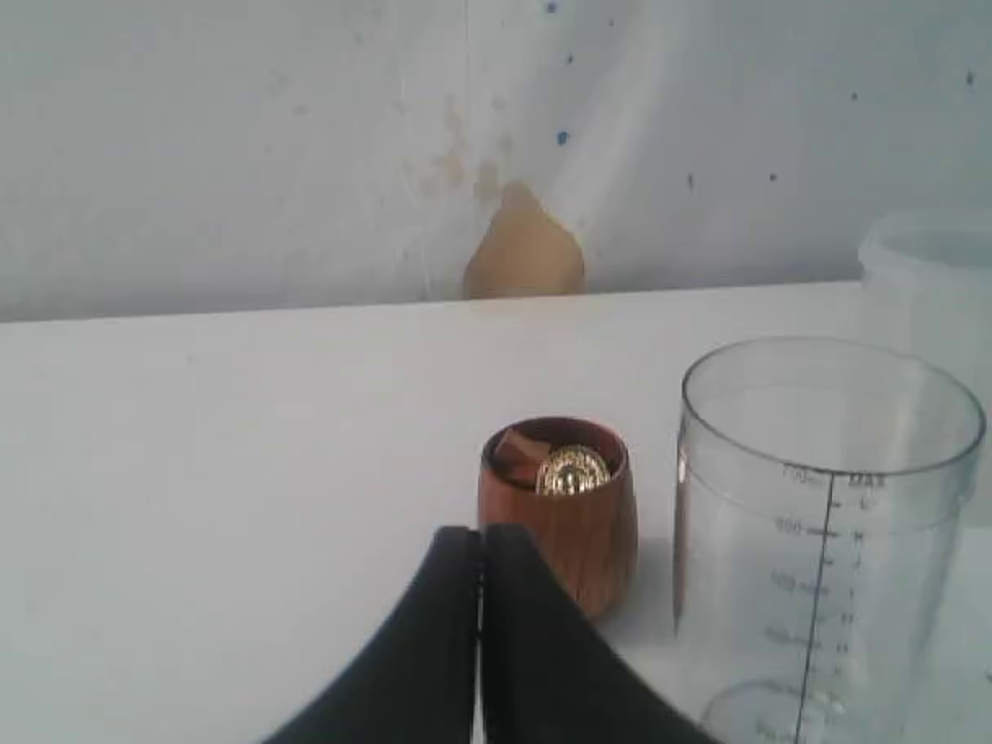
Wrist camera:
Q1. Distance the end effector must still advance to draw even with the wooden cup at <555, 516>? Tell me briefly.
A1. 7.6 in along the approach axis.

Q2. How far must the fingertips go to be at the measuring cup at <824, 540>? Answer in a sentence.
A2. It measures 6.1 in.

Q3. gripper to the wooden cup at <555, 516>: go left or go right? Tell me briefly.
A3. Easy: right.

